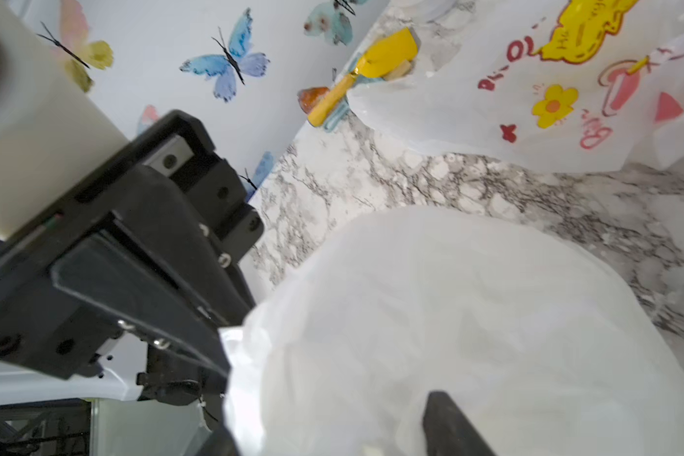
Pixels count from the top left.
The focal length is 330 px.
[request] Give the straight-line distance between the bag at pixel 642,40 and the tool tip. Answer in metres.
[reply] Approximately 0.308 m
